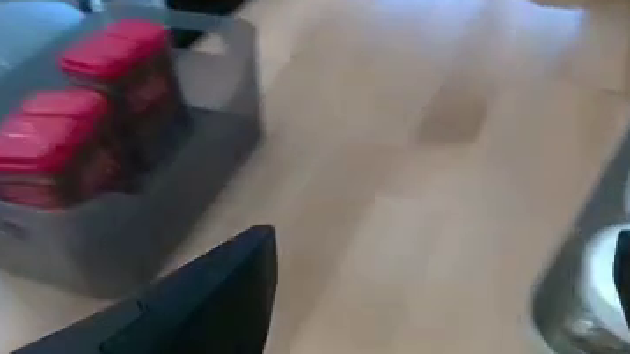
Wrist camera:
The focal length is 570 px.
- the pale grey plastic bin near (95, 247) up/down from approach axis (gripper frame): Down: 3.5 inches
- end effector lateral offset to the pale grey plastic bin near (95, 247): Left: 6.2 inches
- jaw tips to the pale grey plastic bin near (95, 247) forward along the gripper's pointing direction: 6.4 inches
